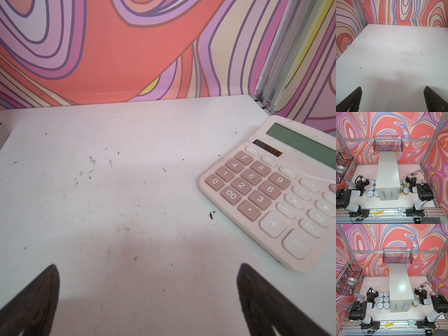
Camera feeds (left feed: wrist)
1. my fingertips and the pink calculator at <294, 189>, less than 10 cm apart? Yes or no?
no
